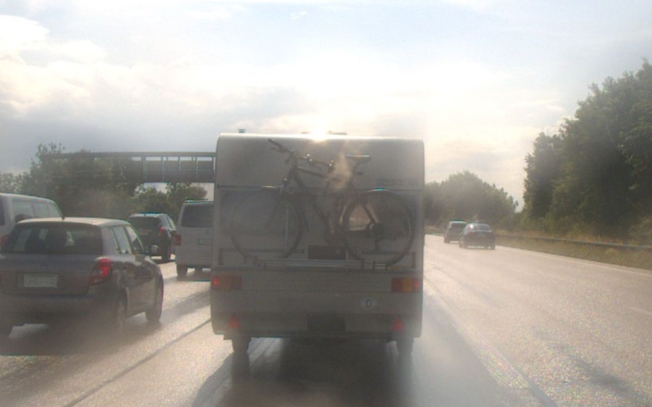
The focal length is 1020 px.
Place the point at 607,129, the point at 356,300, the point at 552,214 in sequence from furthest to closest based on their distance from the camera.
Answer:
the point at 552,214, the point at 607,129, the point at 356,300

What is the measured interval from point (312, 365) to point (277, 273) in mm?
950

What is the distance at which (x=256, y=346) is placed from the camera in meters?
10.0

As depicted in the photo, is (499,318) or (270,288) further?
(499,318)

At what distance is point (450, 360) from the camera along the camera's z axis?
393 inches

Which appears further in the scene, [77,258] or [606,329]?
[606,329]

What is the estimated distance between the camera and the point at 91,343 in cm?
1241

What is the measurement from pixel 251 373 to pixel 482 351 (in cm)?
320

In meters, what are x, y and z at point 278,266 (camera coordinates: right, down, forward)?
(-0.45, 0.57, 9.69)

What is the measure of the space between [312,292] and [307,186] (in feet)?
3.25

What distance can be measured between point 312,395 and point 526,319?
7.18m

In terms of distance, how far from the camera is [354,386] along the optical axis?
376 inches

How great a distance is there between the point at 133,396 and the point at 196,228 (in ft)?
60.1

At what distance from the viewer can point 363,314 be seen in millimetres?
9954

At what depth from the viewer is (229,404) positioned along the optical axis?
8.60 m

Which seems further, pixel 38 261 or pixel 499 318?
pixel 499 318

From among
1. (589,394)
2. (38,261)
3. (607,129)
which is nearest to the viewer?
(589,394)

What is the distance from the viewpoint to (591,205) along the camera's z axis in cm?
6932

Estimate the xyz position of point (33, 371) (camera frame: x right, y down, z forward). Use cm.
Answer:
(-288, 158, 1023)

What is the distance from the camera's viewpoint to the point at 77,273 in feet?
40.1

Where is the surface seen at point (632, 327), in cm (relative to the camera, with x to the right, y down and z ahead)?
(461, 178, 1500)

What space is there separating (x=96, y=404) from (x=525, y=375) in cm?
425

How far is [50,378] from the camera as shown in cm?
986
